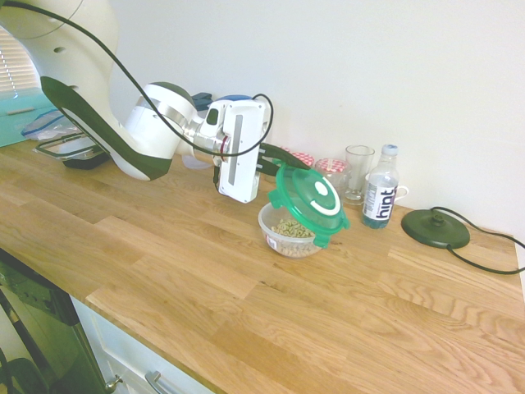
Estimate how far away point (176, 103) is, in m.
0.55
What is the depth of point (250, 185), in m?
0.63
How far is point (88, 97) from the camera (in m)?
0.40
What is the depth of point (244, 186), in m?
0.63
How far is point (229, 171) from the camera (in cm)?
63.8
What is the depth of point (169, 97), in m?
0.55
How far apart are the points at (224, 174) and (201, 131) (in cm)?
9.5
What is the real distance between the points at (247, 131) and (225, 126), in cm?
4.2
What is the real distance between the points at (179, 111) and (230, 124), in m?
0.09
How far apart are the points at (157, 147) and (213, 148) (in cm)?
10.5
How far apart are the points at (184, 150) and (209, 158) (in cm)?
6.1
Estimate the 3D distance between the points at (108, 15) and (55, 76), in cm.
9.4
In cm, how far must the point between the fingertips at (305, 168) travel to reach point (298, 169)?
1.4
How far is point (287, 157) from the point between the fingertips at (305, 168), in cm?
4.0
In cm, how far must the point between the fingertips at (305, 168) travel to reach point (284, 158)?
4.4
